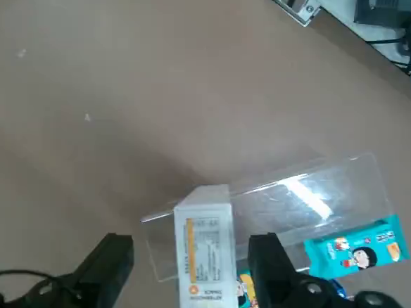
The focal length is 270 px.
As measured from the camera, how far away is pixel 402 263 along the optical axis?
0.450 metres

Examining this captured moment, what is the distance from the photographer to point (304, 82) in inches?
18.39

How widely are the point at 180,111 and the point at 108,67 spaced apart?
0.500ft

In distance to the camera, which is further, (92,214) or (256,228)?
(92,214)

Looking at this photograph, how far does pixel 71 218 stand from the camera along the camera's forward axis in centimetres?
48.8

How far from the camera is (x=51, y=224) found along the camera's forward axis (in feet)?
1.609

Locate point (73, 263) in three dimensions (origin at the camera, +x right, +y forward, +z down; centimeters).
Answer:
(-23.6, 48.7, 19.6)

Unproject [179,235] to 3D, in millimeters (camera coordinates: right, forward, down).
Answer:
(-16, 170, 51)

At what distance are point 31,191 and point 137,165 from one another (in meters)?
0.200

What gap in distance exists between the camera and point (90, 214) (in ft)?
1.595

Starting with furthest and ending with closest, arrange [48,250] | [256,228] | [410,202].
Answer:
[48,250], [410,202], [256,228]

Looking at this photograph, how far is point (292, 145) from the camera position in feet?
1.530

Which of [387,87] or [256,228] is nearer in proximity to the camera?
[256,228]

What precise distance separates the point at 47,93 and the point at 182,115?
25.1 centimetres

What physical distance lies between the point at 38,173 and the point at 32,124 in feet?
0.292

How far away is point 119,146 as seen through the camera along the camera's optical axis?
485 millimetres

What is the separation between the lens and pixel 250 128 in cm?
47.1

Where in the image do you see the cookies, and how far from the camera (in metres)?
[203,224], 0.168 metres
